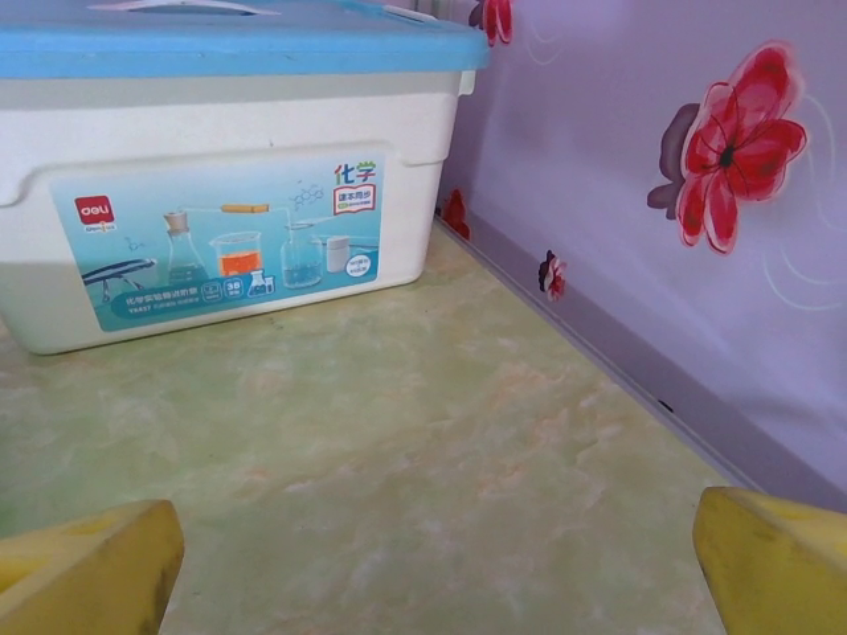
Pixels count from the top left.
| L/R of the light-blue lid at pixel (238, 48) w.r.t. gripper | left |
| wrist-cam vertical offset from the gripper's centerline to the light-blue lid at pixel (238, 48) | up 8.7 cm |
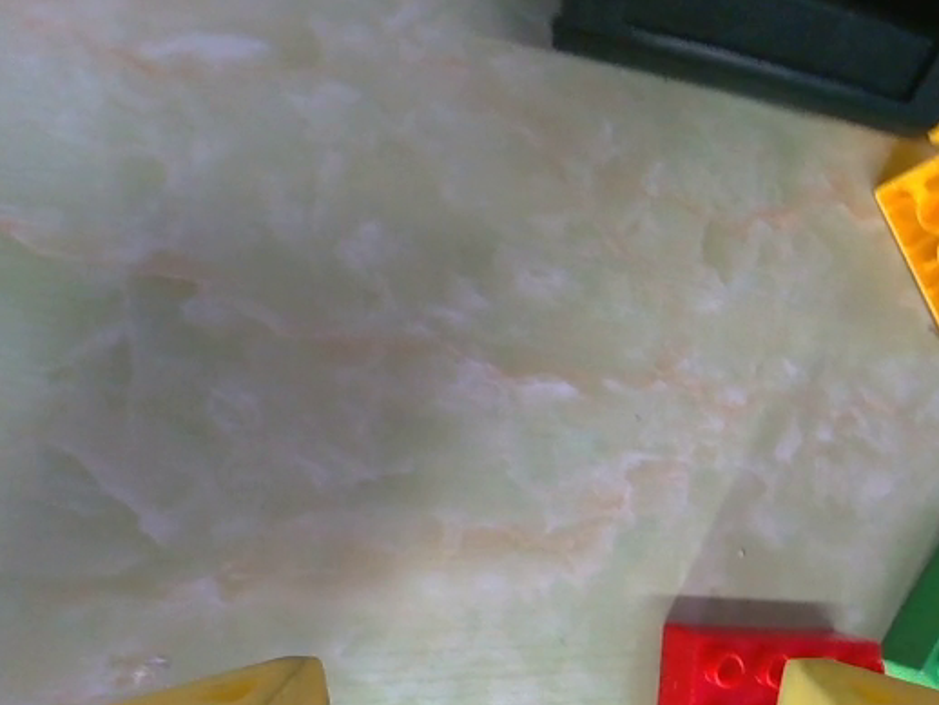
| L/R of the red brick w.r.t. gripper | right |
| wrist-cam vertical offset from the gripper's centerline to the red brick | down 8.4 cm |
